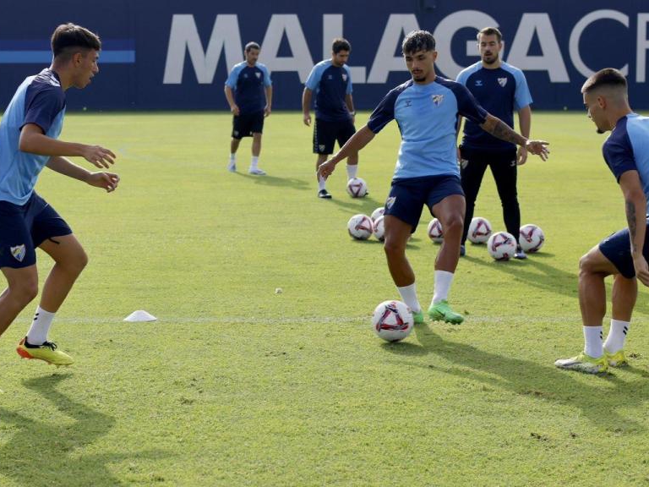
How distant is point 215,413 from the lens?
5597 millimetres

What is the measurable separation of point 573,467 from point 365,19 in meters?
34.2

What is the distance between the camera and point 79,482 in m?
4.63

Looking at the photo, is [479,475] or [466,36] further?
[466,36]

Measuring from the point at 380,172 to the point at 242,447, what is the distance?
13967 mm

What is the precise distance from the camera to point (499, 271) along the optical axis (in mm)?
9917

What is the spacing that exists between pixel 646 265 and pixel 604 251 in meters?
0.42

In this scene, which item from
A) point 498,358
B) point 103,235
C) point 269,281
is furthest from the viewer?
point 103,235

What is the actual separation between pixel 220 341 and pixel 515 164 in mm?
4591

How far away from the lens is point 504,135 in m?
7.81

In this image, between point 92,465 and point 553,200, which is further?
point 553,200

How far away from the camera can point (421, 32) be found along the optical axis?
25.2 ft

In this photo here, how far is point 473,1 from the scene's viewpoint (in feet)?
122

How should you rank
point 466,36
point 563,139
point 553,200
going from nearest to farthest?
point 553,200
point 563,139
point 466,36

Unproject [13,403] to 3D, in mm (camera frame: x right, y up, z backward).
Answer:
(-1781, -916, -5848)

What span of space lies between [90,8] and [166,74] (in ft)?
12.1

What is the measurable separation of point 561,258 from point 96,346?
5.42m

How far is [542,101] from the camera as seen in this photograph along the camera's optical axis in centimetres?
3776

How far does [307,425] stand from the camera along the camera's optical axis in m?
5.37

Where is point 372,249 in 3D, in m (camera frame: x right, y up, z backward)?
(0.53, -0.07, -11.12)

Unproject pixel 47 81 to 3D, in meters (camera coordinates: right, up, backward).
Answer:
(-1.57, 0.92, -5.78)

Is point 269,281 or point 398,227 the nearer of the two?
point 398,227

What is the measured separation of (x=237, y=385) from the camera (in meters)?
6.14
